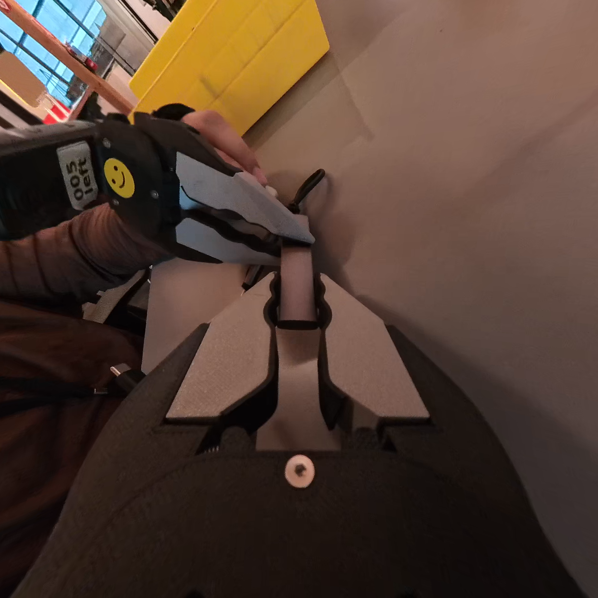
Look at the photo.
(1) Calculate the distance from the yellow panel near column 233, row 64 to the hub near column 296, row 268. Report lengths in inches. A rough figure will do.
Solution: Estimated: 11 inches.
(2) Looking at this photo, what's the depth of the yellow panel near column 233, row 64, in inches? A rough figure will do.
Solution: Somewhere near 11 inches.
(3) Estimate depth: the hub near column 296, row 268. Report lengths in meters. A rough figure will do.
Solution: I'd estimate 0.15 meters.
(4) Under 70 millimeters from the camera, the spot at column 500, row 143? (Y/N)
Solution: N
